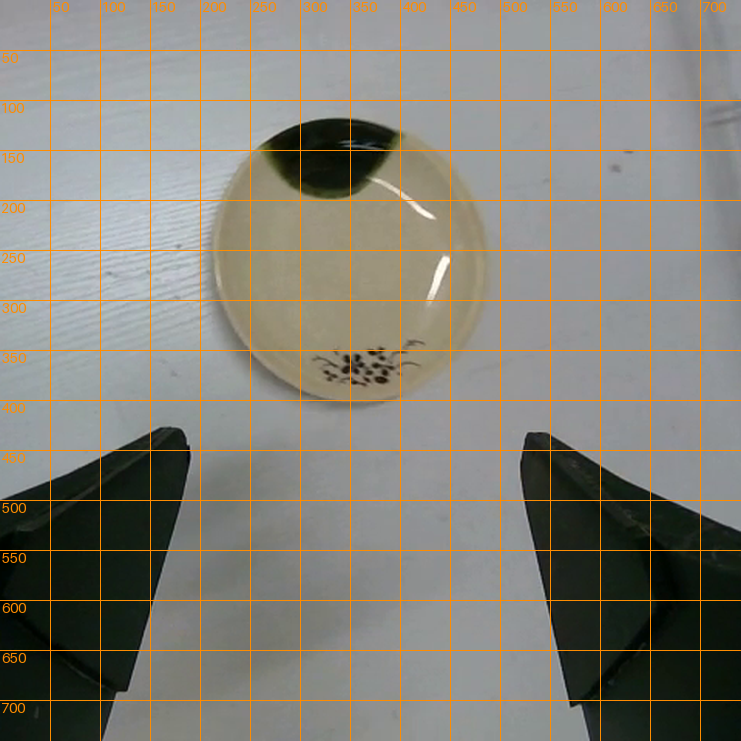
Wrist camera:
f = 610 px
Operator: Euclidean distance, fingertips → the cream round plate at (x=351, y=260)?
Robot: 21.3 cm
